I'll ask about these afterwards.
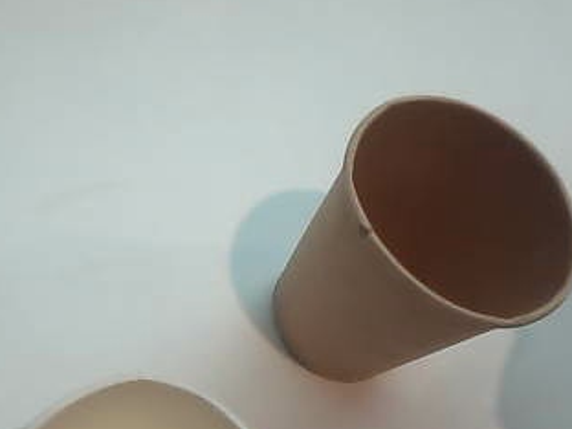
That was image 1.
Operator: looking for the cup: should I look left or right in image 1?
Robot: right
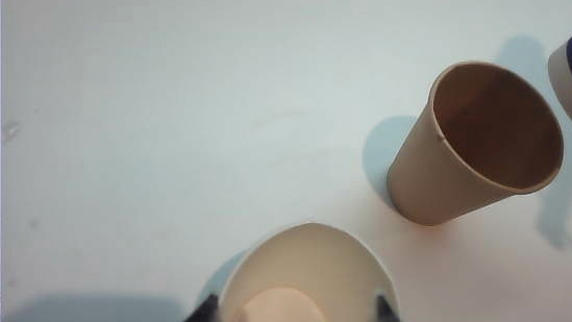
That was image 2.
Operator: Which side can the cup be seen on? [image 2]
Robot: right
